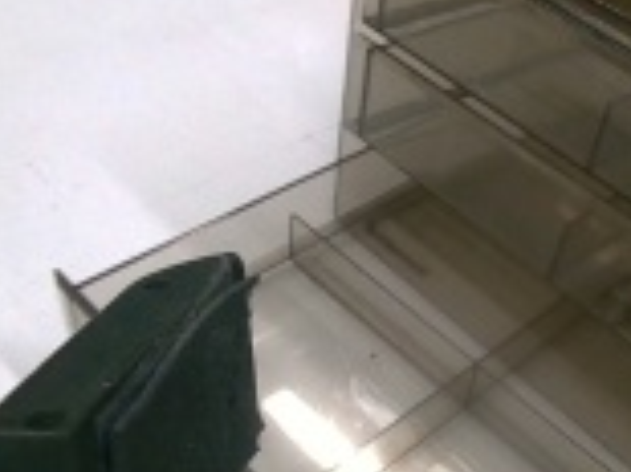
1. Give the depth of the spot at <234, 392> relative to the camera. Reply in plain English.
The range from the camera to the spot at <234, 392> is 3.7 inches.
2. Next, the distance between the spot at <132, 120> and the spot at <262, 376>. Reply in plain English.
The estimated distance from the spot at <262, 376> to the spot at <132, 120> is 4.8 inches.
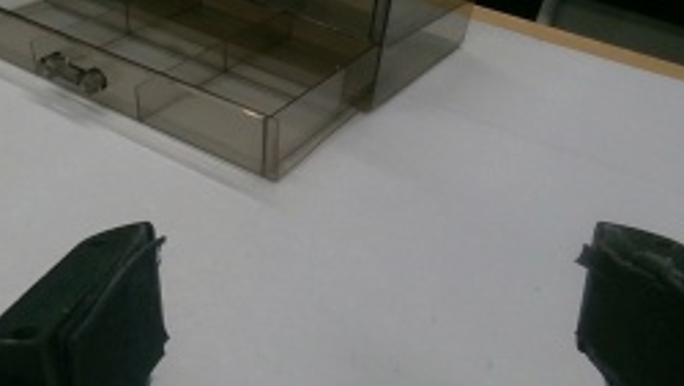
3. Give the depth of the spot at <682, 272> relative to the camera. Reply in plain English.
The range from the camera to the spot at <682, 272> is 3.2 inches.
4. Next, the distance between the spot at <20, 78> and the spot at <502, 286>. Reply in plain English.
The estimated distance from the spot at <502, 286> to the spot at <20, 78> is 10.1 inches.
